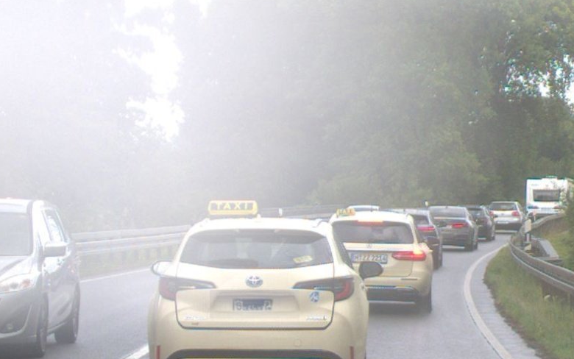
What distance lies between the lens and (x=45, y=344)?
25837 millimetres

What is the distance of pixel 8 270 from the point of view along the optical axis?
2577 cm

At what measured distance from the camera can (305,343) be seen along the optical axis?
19196 millimetres

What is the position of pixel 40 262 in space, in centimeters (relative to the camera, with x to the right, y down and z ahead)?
(-254, 84, 2599)

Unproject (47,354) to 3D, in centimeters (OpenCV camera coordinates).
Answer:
(-248, 179, 2604)

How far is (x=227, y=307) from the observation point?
760 inches

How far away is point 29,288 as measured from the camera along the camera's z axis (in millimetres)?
25643

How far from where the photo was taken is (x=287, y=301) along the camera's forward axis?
62.8ft

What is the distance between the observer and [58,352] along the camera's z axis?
2628cm

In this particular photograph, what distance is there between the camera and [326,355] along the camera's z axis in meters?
19.2

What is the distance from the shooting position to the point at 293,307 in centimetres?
1928
